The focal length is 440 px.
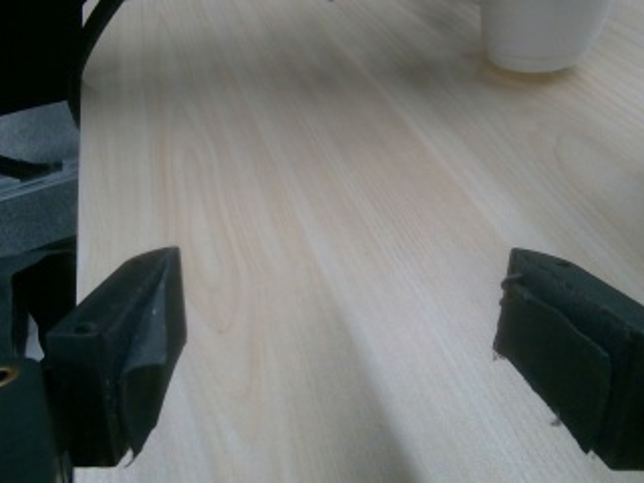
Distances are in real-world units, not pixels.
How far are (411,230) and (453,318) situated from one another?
0.154 ft

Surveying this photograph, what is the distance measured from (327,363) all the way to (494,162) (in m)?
0.137

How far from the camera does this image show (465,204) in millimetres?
211

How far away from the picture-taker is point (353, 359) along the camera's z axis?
16.6 centimetres

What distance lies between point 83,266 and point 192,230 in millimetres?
53

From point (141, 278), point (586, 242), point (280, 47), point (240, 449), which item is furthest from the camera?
point (280, 47)

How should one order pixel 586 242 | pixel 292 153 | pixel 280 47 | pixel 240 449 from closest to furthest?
pixel 240 449 < pixel 586 242 < pixel 292 153 < pixel 280 47

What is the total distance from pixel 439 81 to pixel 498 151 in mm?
71

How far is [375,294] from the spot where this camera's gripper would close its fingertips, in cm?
7.4

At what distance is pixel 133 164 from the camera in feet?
0.797

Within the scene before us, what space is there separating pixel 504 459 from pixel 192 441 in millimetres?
103

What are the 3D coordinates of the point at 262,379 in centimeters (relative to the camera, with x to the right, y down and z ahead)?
(-2.2, 5.1, 16.2)

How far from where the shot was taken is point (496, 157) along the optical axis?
0.752 feet

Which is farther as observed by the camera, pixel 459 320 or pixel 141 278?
pixel 459 320

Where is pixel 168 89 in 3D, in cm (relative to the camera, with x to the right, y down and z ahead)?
(-10.4, -10.2, 28.9)

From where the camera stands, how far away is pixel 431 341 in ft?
0.553

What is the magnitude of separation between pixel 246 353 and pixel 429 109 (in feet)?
0.578

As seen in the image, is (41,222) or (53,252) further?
(41,222)

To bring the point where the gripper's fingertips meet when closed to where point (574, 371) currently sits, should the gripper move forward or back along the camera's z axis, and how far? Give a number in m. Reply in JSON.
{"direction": "back", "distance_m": 0.036}

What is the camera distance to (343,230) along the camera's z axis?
0.673 ft

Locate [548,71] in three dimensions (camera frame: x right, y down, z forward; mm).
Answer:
(138, -104, 272)

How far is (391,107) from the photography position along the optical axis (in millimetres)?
262

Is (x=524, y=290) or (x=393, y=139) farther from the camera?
(x=393, y=139)

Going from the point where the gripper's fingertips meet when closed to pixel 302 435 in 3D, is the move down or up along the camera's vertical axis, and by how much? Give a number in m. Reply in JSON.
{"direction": "down", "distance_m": 0.060}

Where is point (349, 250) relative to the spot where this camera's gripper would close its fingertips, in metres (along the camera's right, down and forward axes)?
(0.009, -0.002, 0.085)

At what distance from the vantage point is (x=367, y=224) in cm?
20.7

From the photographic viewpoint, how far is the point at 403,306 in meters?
0.179
